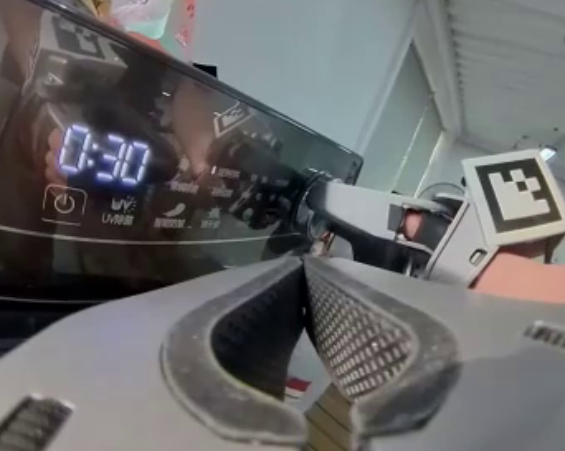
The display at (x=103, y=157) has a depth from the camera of 3.8 inches.
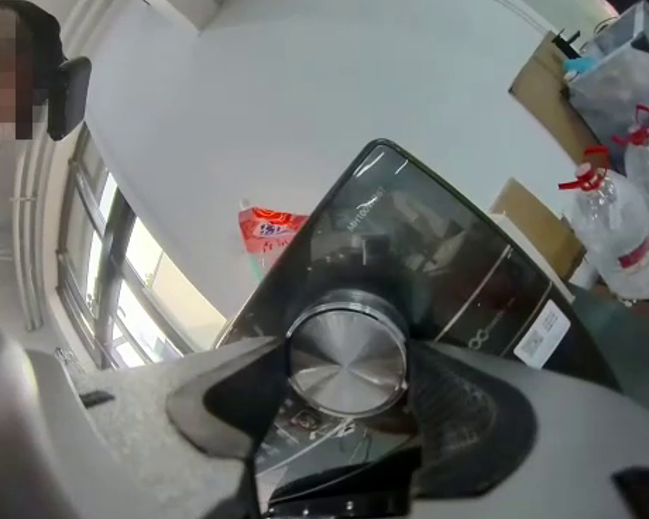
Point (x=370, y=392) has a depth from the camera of 3.7 inches.
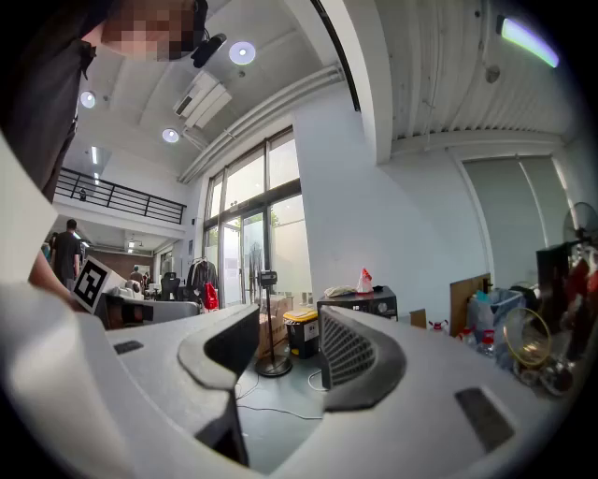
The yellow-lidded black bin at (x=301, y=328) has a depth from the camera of 57.9 inches.
